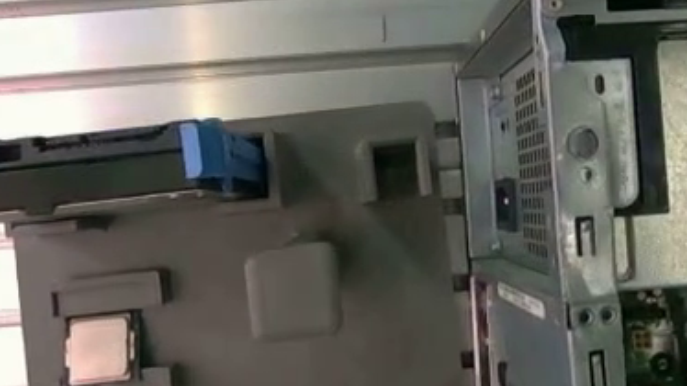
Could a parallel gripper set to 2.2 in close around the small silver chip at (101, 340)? yes
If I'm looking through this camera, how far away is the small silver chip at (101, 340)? roughly 35.7 cm
